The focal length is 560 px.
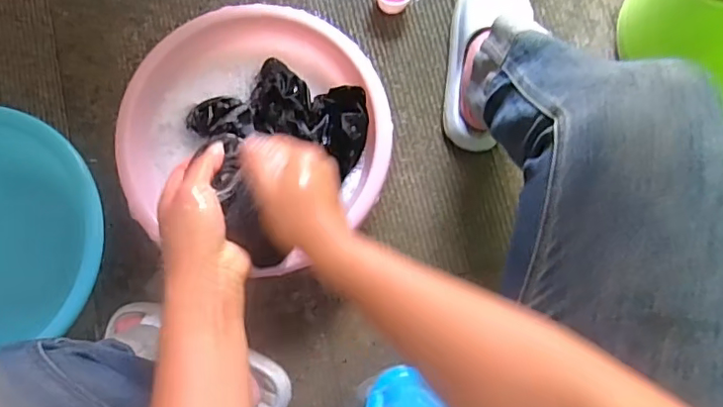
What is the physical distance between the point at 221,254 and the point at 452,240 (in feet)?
1.539

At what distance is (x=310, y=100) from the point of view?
0.730m

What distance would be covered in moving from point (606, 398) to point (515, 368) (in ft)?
0.161

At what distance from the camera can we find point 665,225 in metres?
0.368

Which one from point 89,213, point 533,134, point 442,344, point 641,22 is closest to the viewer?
point 442,344

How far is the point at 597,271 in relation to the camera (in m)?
0.385

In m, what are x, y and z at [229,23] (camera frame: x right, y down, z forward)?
(-0.176, -0.239, 0.720)

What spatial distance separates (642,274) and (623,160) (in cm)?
7.2

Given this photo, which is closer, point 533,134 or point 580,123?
point 580,123

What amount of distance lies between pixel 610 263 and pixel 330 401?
496mm

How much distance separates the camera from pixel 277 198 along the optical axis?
0.408 meters

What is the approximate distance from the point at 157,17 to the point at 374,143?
0.398 m

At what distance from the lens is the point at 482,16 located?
0.777 metres

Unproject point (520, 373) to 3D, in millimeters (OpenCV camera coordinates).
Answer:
(90, 98, 339)

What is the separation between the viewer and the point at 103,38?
2.634ft

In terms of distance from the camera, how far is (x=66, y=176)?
72.2cm

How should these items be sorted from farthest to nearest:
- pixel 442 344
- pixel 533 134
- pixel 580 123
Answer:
pixel 533 134 → pixel 580 123 → pixel 442 344

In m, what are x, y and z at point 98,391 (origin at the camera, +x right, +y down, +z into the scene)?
(-0.191, 0.136, 0.395)

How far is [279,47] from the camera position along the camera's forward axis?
73.9cm

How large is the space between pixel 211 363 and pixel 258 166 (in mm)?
145

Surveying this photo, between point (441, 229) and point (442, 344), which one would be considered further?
point (441, 229)

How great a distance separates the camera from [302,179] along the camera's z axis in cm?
41.6

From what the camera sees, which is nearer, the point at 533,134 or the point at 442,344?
the point at 442,344
